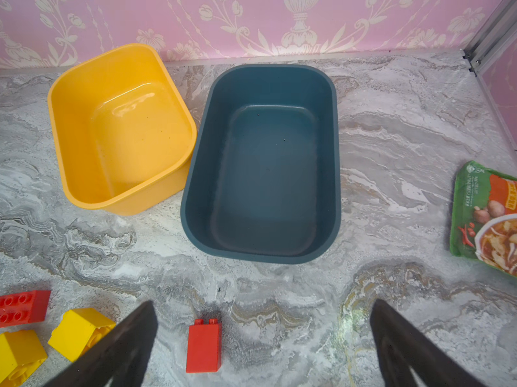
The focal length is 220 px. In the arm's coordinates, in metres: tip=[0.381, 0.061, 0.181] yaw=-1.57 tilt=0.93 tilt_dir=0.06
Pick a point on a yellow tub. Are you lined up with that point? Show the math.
Yellow tub: at (125, 132)
Where the gripper would land, going straight down: (270, 307)
Error right in the picture ≈ -0.228 m
Error up in the picture ≈ 0.236 m
Picture right, in the arm's axes = (cos(yaw), sin(yaw)) = (cos(-1.57), sin(-1.57)) = (0.001, -1.000)
Picture up, in the arm's axes = (-sin(yaw), cos(yaw)) = (1.000, 0.001)
Move = error right · picture right + error up · picture up = -0.228 · (0.001, -1.000) + 0.236 · (1.000, 0.001) = (0.236, 0.228) m
Target = tip + move = (0.381, 0.061) + (0.236, 0.228) = (0.617, 0.289) m
Length of the move = √(0.236² + 0.228²) = 0.328 m
Lined up (within 0.02 m)? 0.328 ≥ 0.02, so no
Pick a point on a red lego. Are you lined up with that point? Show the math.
Red lego: at (21, 308)
Where the gripper would land, going straight down: (270, 307)
Error right in the picture ≈ -0.279 m
Error up in the picture ≈ 0.000 m
Picture right, in the arm's axes = (cos(yaw), sin(yaw)) = (cos(-1.57), sin(-1.57)) = (0.001, -1.000)
Picture up, in the arm's axes = (-sin(yaw), cos(yaw)) = (1.000, 0.001)
Move = error right · picture right + error up · picture up = -0.279 · (0.001, -1.000) + 0.000 · (1.000, 0.001) = (0.000, 0.279) m
Target = tip + move = (0.381, 0.061) + (0.000, 0.279) = (0.381, 0.340) m
Length of the move = √(0.000² + 0.279²) = 0.279 m
Lined up (within 0.02 m)? 0.279 ≥ 0.02, so no
